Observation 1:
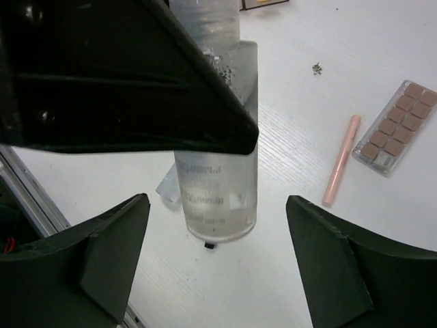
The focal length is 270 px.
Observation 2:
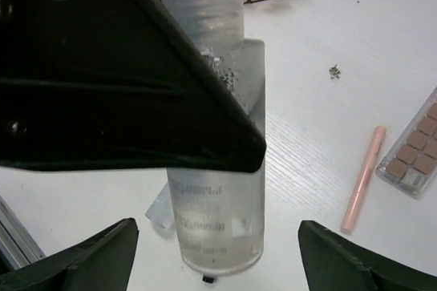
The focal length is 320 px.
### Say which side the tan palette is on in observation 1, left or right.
Right.

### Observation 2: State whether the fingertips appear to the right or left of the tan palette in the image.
Left.

